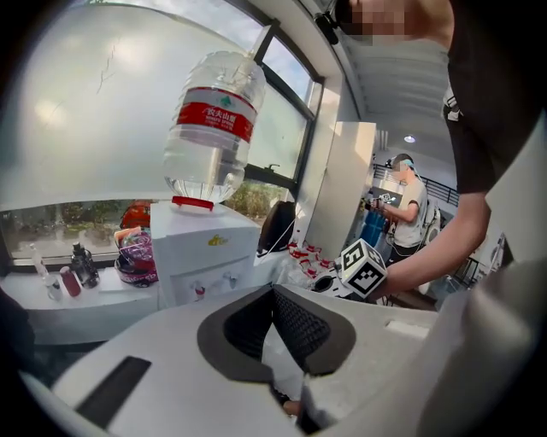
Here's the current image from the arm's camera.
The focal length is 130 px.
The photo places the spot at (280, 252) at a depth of 1.22 m.
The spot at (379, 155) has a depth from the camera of 5.52 m.
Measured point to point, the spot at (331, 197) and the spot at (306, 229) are 0.44 m apart.
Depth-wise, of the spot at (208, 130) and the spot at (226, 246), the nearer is the spot at (208, 130).
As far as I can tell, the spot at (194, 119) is 0.22 m from the camera.
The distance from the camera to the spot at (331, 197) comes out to 1.25 m.
